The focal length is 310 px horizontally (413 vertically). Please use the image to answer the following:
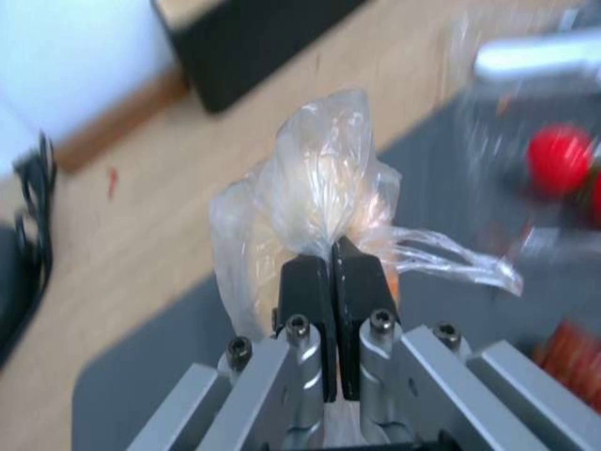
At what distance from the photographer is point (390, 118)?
25.6 centimetres

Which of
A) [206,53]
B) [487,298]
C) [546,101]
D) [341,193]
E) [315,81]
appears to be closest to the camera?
[341,193]

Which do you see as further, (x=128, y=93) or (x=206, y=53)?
(x=128, y=93)

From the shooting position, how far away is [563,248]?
0.560ft

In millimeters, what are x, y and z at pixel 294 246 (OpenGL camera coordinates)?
(-2, -6, -135)

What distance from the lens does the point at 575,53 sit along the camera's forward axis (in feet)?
0.739

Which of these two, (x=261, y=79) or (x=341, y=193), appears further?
(x=261, y=79)

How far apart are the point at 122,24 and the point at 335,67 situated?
203 mm

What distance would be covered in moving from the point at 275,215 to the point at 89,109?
27.6 centimetres

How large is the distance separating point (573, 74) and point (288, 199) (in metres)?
0.231

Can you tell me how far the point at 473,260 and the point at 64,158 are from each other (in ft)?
1.267

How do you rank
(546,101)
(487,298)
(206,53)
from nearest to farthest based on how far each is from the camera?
(487,298) < (546,101) < (206,53)

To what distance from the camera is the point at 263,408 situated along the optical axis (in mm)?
71

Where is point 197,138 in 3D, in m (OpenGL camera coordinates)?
(-0.104, 0.068, -0.309)

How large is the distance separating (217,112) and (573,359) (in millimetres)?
292

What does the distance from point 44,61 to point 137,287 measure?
17.7 cm

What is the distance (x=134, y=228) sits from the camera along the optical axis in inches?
10.83

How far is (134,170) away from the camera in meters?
0.312

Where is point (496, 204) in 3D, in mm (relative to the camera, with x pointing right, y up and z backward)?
(126, 11, -193)

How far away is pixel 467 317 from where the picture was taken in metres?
0.174

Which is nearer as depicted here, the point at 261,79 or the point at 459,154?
the point at 459,154

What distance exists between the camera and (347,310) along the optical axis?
103 mm

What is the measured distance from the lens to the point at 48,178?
0.312 meters
